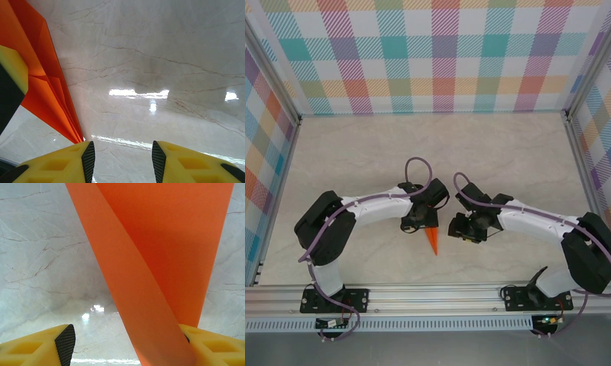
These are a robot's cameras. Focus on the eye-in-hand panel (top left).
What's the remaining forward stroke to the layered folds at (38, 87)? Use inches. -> 2.1
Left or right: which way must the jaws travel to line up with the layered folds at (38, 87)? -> left
